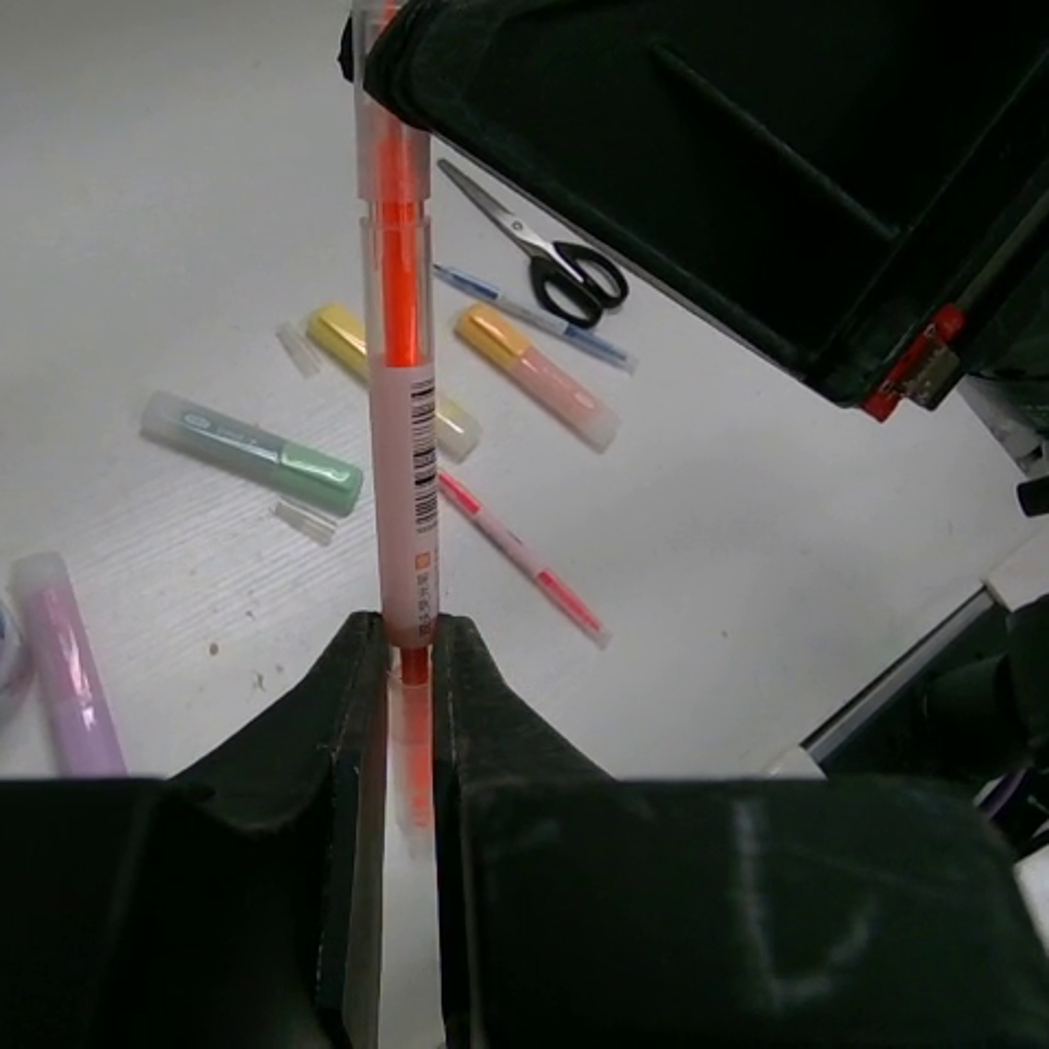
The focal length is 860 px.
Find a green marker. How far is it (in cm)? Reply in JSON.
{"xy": [180, 425], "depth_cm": 44.5}
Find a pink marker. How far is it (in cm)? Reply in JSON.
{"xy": [75, 698], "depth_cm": 37.5}
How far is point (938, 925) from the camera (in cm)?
3.0
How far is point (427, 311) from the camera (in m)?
0.128
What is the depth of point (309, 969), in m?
0.064
